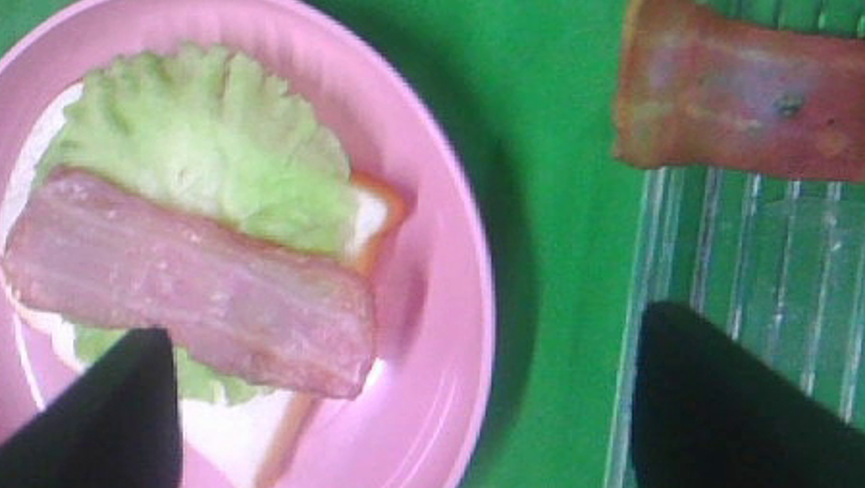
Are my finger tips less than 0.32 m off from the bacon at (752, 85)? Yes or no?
yes

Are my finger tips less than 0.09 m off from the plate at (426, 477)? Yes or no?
no

